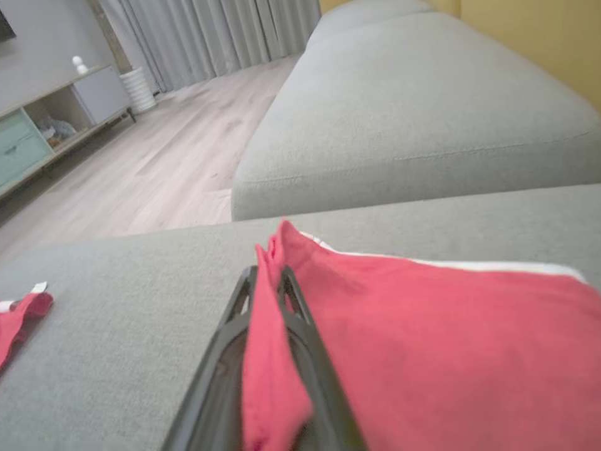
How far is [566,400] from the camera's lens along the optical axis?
129 millimetres

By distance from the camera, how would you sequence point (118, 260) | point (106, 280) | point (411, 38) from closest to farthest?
point (106, 280) → point (118, 260) → point (411, 38)

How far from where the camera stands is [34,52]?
7.070 feet

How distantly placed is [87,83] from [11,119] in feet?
2.31

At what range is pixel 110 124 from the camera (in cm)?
286.7

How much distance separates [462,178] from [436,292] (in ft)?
1.02

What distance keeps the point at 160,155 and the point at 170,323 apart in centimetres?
184.3

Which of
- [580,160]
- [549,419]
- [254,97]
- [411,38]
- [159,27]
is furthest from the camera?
[159,27]

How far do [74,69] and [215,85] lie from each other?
4.038ft

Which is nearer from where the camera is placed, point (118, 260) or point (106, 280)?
point (106, 280)

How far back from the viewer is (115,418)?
0.17 metres

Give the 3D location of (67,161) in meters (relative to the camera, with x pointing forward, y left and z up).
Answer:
(2.294, 1.859, 0.519)

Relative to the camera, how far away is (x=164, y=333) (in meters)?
0.22

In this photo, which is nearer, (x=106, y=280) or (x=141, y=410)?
(x=141, y=410)

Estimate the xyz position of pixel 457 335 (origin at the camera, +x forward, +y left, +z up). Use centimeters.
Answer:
(15.8, -7.8, -5.5)

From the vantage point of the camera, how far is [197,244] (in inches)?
13.01

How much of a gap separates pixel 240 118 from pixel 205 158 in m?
0.53

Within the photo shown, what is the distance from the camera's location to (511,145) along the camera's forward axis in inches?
16.81

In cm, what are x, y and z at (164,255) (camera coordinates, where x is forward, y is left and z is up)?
(32.7, 15.1, -3.3)

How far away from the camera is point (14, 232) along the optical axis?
58.38 inches

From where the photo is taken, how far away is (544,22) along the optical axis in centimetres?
65.1

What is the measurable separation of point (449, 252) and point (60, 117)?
2968 mm

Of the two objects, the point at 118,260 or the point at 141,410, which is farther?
the point at 118,260
